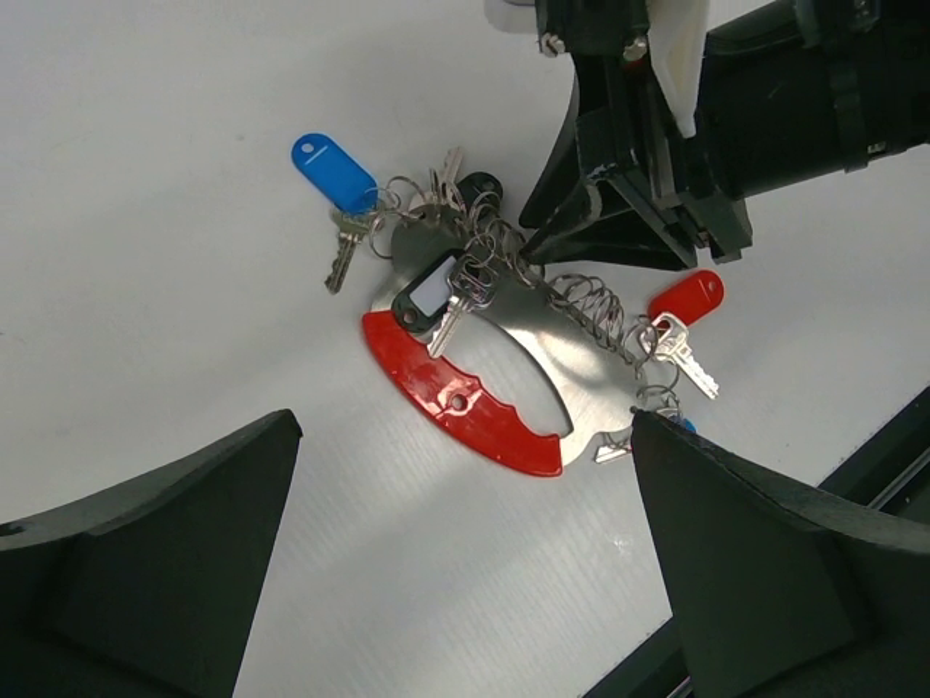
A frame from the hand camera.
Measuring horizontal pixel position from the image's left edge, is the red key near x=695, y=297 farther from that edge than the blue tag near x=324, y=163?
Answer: yes
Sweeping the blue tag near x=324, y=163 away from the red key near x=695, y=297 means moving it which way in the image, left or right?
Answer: left
